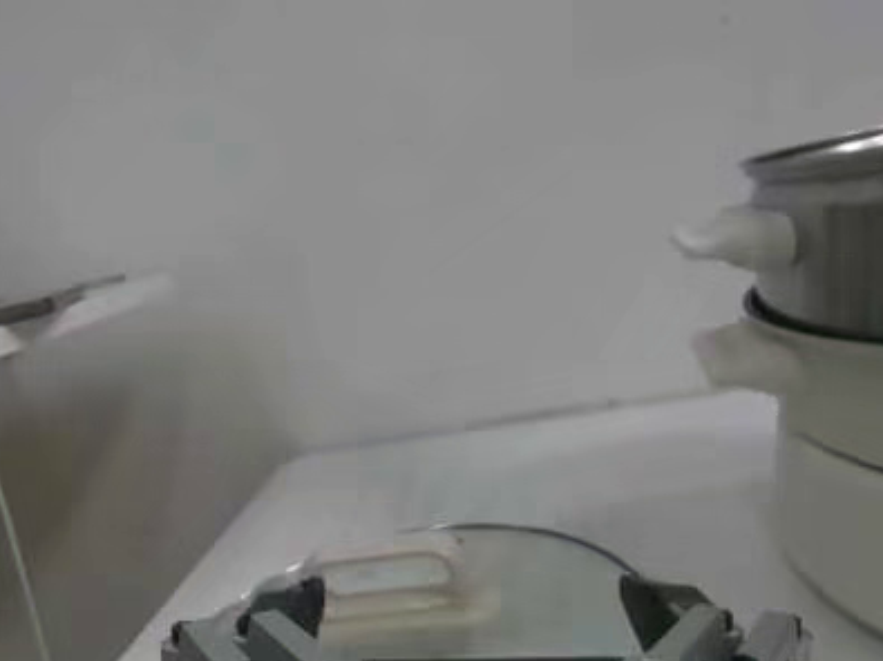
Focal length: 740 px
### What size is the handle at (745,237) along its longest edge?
0.051 m

